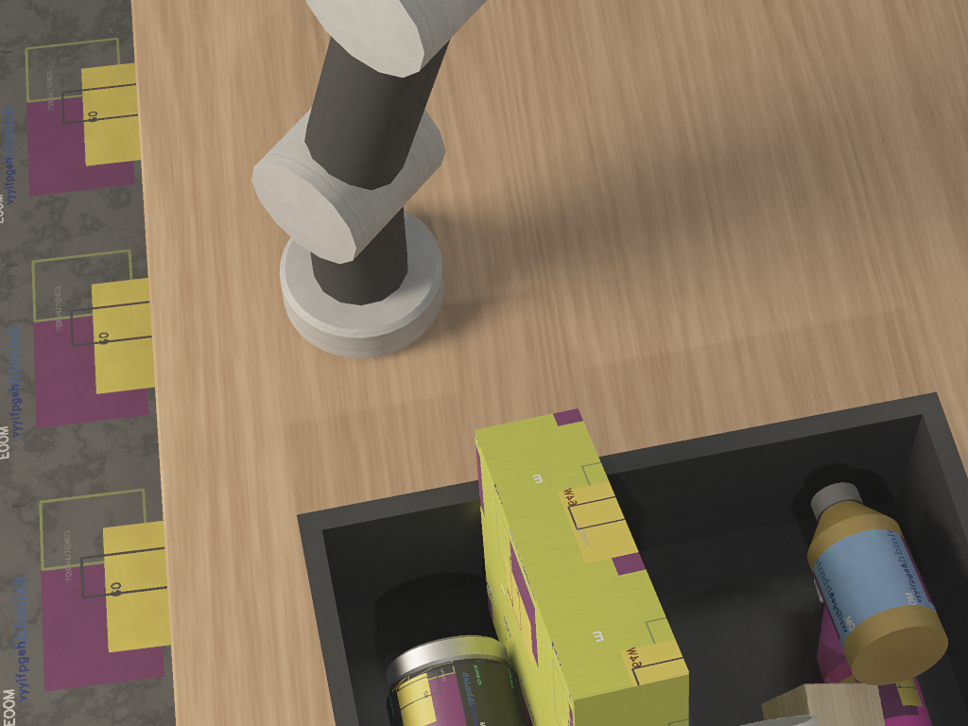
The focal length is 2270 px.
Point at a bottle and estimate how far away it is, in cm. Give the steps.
Pixel: (872, 590)
Endpoints: (828, 486), (909, 678)
Span in pixels = √((909 − 828)² + (678 − 486)²) = 208 px
Physical span ≈ 12.7 cm
Distance from the camera = focal length × physical span / span in pixels = 2270 × 12.7 / 208 = 138.6 cm
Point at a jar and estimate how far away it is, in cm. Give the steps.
Pixel: (455, 685)
Endpoints: (388, 680), (518, 680)
Span in pixels = 518 − 388 = 130 px
Physical span ≈ 7.7 cm
Distance from the camera = focal length × physical span / span in pixels = 2270 × 7.7 / 130 = 134.5 cm
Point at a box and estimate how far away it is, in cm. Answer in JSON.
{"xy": [572, 582], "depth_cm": 123.7}
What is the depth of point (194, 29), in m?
1.708
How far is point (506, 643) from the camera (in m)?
1.385
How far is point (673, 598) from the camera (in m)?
1.460
